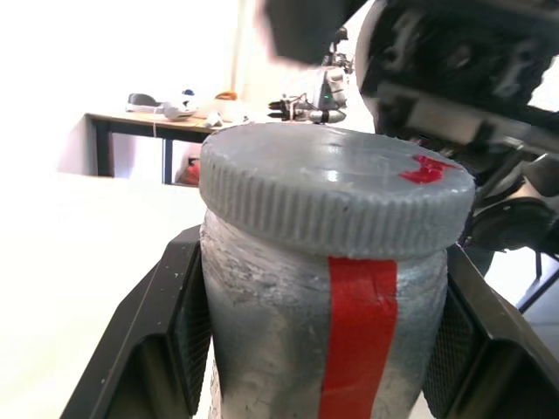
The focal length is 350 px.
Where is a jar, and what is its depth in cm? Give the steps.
Pixel: (261, 350)
Edge pixels: (203, 271), (446, 271)
Apparent span = 446 - 203 = 243 px
Real span ~ 4.6 cm
Distance from the camera = focal length * real span / apparent span = 350 * 4.6 / 243 = 6.6 cm
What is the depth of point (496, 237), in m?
0.275
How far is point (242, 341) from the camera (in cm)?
6.2
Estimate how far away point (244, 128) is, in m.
0.078
